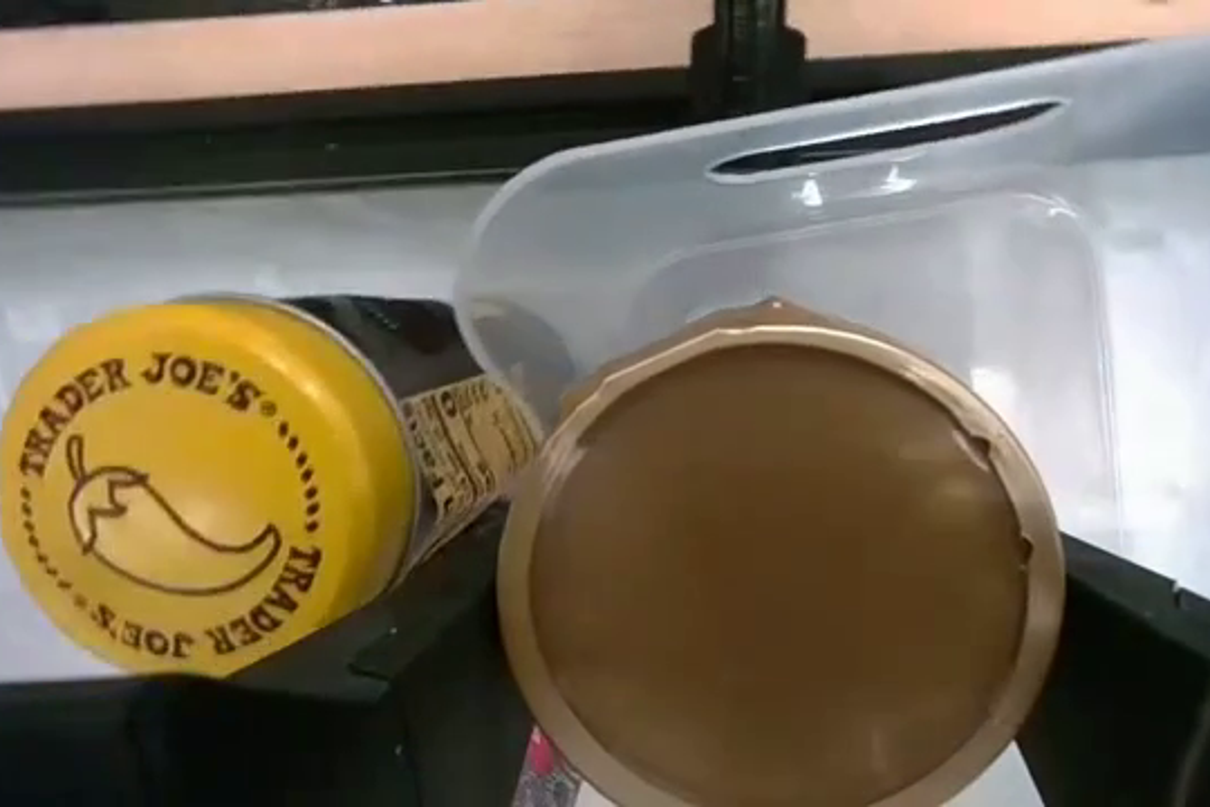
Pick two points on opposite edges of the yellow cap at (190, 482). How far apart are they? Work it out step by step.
Actual span ≈ 4.9 cm
Opposite edges: (18, 569), (381, 387)
Span in pixels = √((381 - 18)² + (569 - 387)²) = 406 px
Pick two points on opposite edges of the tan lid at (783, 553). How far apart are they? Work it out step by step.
Actual span ≈ 6.0 cm
Opposite edges: (500, 553), (1063, 553)
Span in pixels = 1063 - 500 = 563 px
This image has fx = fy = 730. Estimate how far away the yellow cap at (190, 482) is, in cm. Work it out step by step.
Depth = focal length × actual span / span in pixels = 730 × 4.9 / 406 = 8.8 cm
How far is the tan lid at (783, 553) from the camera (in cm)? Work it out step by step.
Depth = focal length × actual span / span in pixels = 730 × 6.0 / 563 = 7.8 cm
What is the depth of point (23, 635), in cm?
21.6
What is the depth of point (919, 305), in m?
0.19
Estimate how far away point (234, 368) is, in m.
0.09
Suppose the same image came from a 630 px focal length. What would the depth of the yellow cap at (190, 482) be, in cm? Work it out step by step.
Depth = focal length × actual span / span in pixels = 630 × 4.9 / 406 = 7.6 cm
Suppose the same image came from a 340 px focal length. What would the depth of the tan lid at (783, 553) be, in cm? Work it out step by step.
Depth = focal length × actual span / span in pixels = 340 × 6.0 / 563 = 3.6 cm
